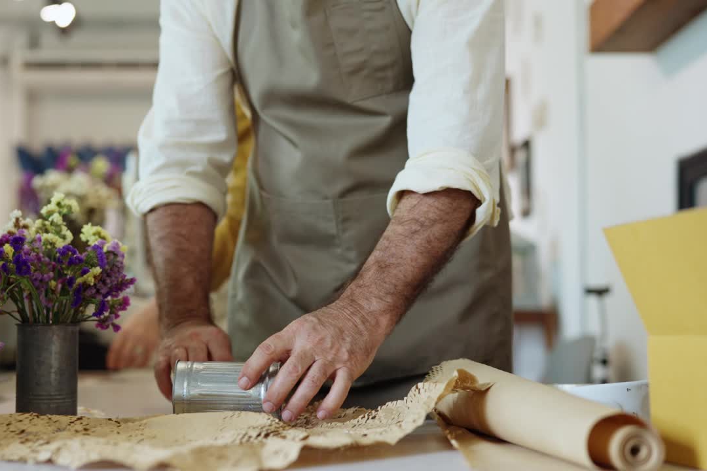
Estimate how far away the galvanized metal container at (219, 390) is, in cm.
74.1
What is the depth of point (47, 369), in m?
0.802
